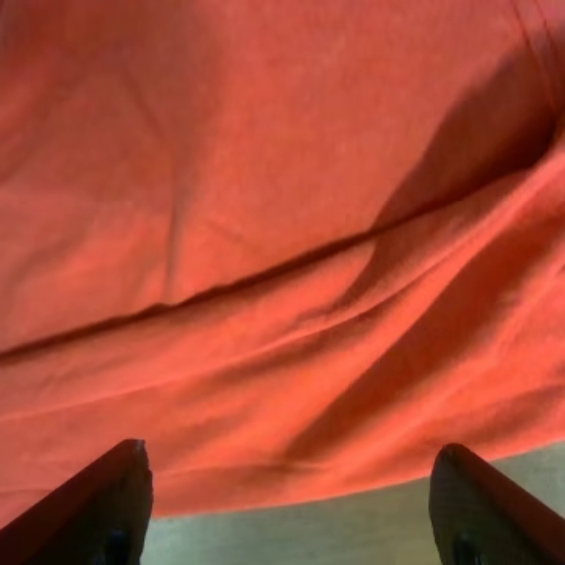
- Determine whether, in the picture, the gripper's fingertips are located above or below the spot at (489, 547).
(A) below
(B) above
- B
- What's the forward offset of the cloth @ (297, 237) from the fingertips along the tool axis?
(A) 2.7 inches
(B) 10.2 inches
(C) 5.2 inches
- C
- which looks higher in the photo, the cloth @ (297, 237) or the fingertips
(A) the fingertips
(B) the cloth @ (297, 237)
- B
